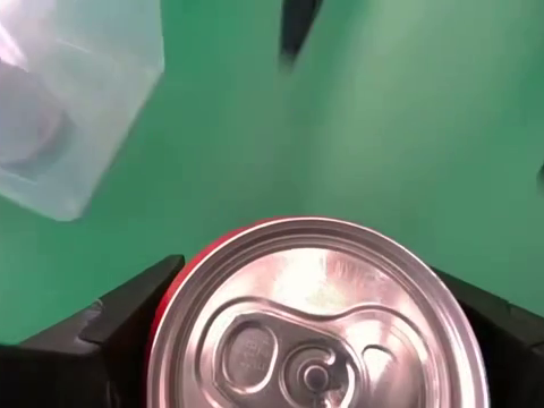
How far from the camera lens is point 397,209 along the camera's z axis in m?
0.257

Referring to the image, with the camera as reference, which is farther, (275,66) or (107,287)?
(275,66)

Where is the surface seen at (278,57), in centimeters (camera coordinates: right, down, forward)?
(0.4, -11.6, 29.0)

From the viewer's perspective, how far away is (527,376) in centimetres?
6.2

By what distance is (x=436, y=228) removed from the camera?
0.256 meters

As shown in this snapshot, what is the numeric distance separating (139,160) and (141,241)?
0.057m

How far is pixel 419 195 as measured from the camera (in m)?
0.263

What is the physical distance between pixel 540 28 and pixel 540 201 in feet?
0.579

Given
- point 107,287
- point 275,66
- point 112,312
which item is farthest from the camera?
point 275,66

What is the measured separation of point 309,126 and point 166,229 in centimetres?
12.7

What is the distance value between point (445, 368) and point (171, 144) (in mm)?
221

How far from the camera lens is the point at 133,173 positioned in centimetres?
24.2

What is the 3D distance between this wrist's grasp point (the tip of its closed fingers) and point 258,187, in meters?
0.144

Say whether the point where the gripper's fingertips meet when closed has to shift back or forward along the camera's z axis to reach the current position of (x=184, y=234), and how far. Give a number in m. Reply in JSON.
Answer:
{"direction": "forward", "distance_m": 0.123}

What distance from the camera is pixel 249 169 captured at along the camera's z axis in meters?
0.253

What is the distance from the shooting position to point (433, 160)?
0.276 metres

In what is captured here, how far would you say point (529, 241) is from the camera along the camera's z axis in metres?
0.262

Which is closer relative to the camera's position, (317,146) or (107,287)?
(107,287)

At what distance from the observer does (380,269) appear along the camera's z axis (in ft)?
0.257

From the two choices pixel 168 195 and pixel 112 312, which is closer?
pixel 112 312

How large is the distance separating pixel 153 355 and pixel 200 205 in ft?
0.577

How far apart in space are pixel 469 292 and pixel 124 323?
7.2 centimetres

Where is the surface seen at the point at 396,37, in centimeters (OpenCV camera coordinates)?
(10.5, -14.1, 31.5)

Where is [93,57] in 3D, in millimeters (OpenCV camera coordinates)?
(-134, -110, 268)

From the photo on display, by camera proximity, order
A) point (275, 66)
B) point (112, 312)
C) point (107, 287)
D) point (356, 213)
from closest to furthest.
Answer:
1. point (112, 312)
2. point (107, 287)
3. point (356, 213)
4. point (275, 66)

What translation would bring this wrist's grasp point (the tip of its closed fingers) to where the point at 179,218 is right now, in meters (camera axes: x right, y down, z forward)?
(-0.066, -0.011, 0.126)

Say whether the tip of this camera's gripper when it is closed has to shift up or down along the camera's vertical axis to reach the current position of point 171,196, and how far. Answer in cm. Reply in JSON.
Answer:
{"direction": "up", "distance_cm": 2.5}
